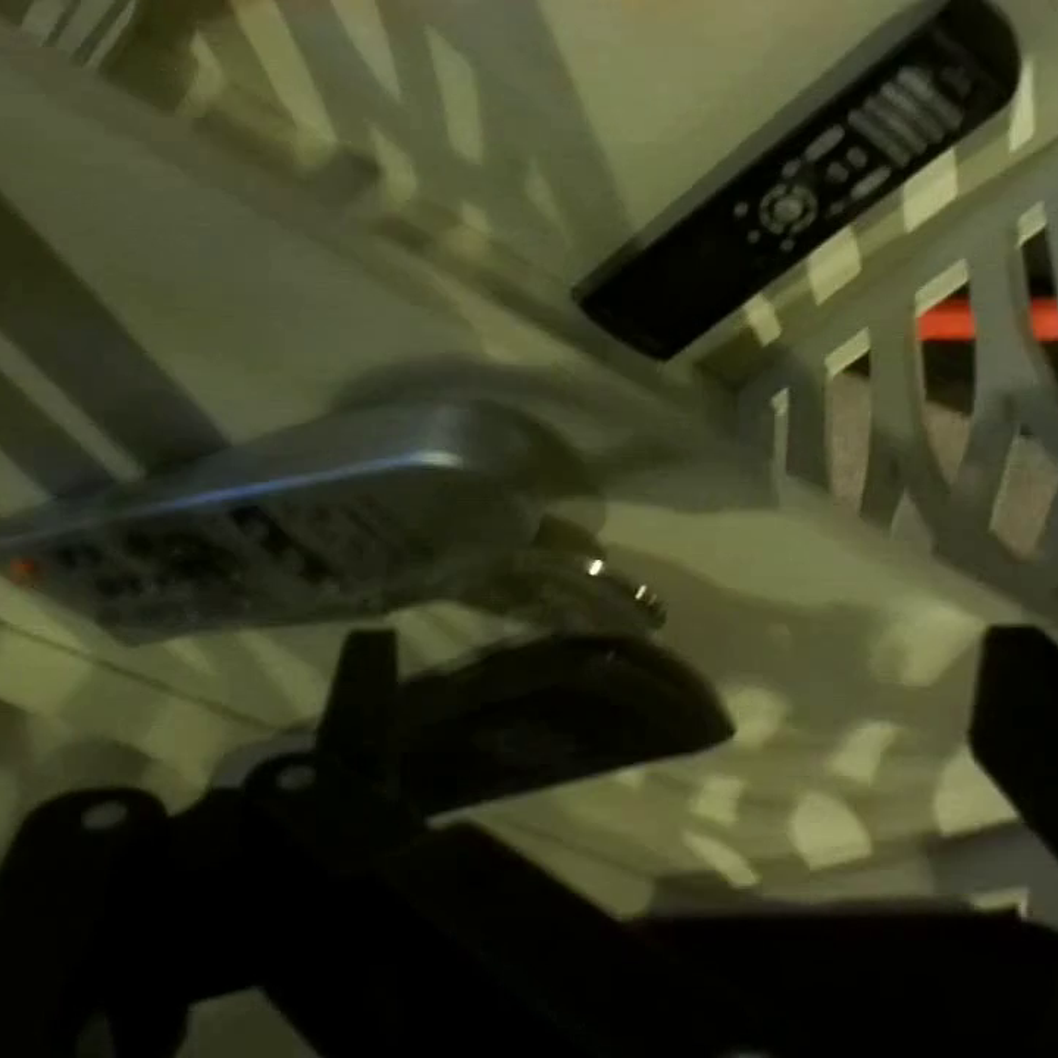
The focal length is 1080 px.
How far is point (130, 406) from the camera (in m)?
0.249
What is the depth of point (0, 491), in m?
0.291
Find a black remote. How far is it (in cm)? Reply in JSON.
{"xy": [673, 284], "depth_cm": 56.2}
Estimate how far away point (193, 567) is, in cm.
25.8
